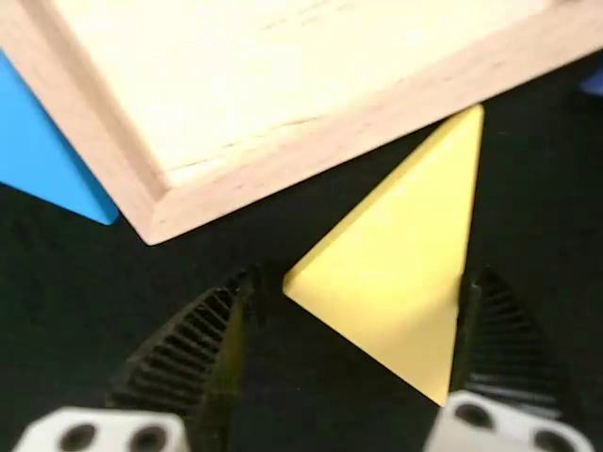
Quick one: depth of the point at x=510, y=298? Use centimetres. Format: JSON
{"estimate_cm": 10.5}

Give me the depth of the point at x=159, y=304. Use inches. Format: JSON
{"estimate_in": 5.6}

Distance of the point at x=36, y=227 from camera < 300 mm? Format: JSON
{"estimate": true}

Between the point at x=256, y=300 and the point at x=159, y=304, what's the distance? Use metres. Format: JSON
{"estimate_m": 0.040}

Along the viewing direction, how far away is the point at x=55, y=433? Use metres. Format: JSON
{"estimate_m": 0.073}

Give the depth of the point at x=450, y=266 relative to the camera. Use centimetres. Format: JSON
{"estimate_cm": 12.7}

